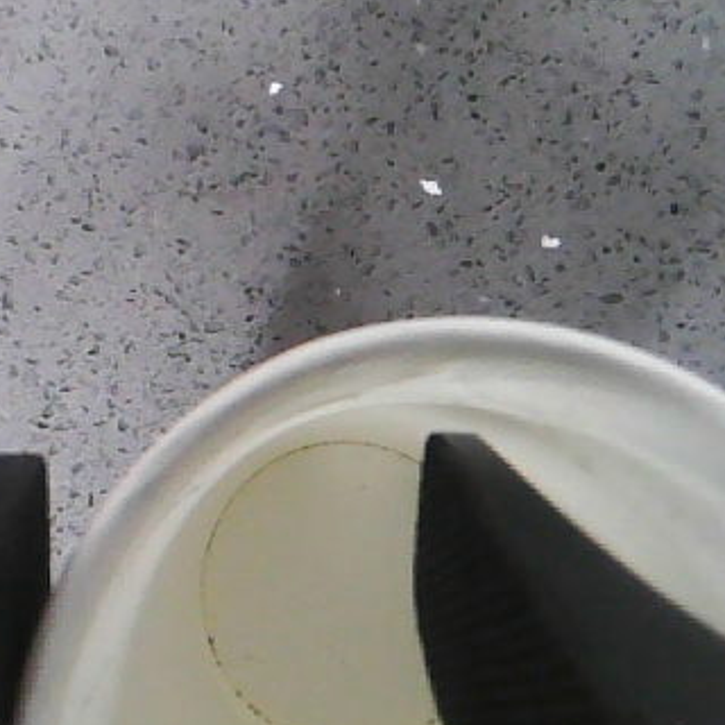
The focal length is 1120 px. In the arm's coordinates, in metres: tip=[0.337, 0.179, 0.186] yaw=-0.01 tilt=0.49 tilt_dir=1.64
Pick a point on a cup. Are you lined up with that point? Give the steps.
Cup: at (225, 678)
Spot straight below the gripper: (239, 508)
Error right in the image ≈ -0.004 m
Error up in the image ≈ -0.044 m
Image right, in the arm's axes = (cos(yaw), sin(yaw)) = (cos(-0.01), sin(-0.01)) = (1.000, -0.010)
Image up, in the arm's axes = (-sin(yaw), cos(yaw)) = (0.010, 1.000)
Move = error right * image right + error up * image up = -0.004 * (1.000, -0.010) + (-0.044) * (0.010, 1.000) = (-0.004, -0.044) m
New position = tip + move = (0.337, 0.179) + (-0.004, -0.044) = (0.333, 0.135) m
Length of the move = sqrt((-0.004)^2 + (-0.044)^2) = 0.044 m
Lined up (within 0.02 m)? 0.044 >= 0.02, so no
